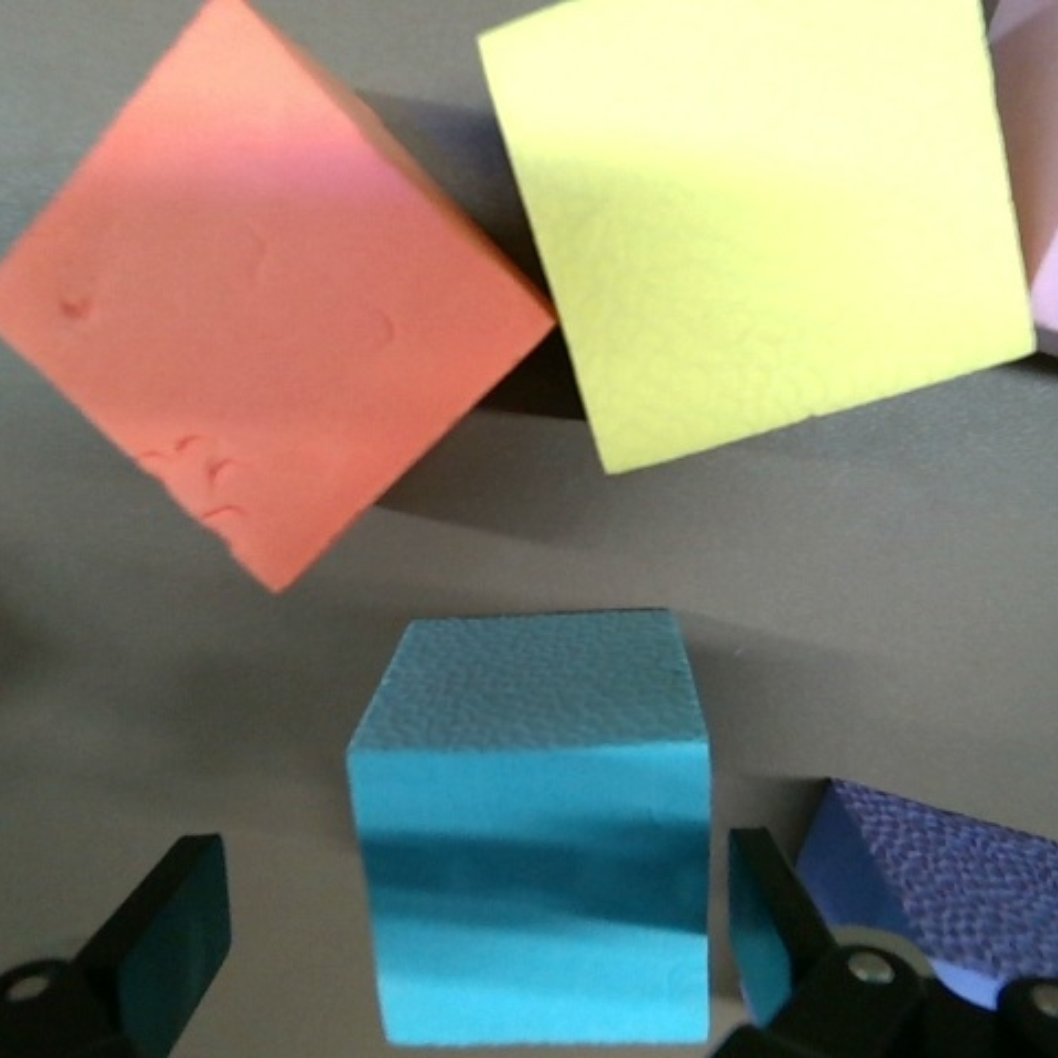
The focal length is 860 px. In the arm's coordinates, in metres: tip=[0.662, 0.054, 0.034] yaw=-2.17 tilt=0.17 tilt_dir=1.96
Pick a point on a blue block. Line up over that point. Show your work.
Blue block: pixel (536, 847)
Where the gripper would land: (480, 842)
Gap right in the picture: about 0.012 m
Gap up in the picture: about 0.014 m
Picture right, in the arm's axes = (cos(yaw), sin(yaw)) = (cos(-2.17), sin(-2.17)) = (-0.564, -0.826)
Picture up, in the arm's axes = (-sin(yaw), cos(yaw)) = (0.826, -0.564)
Move = gap right * picture right + gap up * picture up = 0.012 * (-0.564, -0.826) + 0.014 * (0.826, -0.564) = (0.005, -0.018) m
New position = tip + move = (0.662, 0.054) + (0.005, -0.018) = (0.667, 0.036) m
Distance to move = sqrt(0.005^2 + (-0.018)^2) = 0.019 m
Already lined up (within 0.02 m)? 0.019 < 0.02, so yes
